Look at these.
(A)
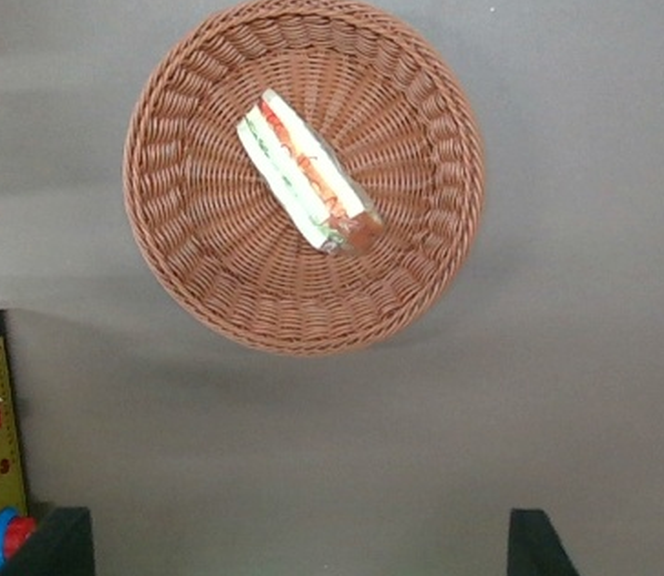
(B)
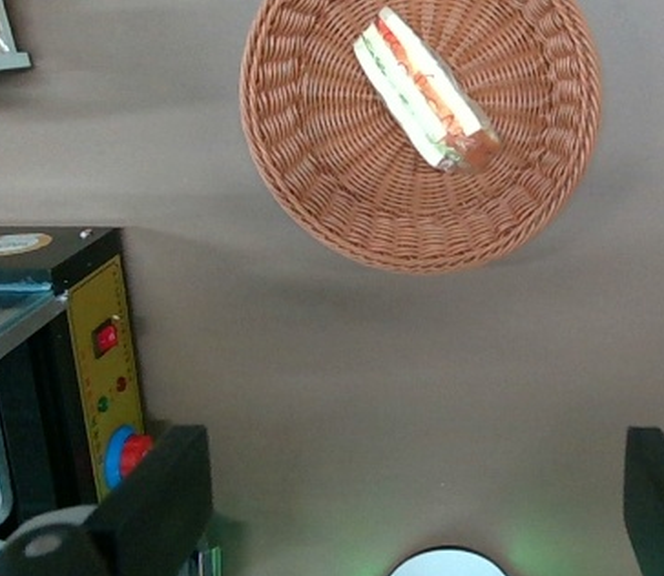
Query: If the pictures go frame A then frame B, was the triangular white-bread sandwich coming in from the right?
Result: no
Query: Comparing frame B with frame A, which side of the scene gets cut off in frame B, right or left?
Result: right
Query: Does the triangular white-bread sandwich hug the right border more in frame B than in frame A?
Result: yes
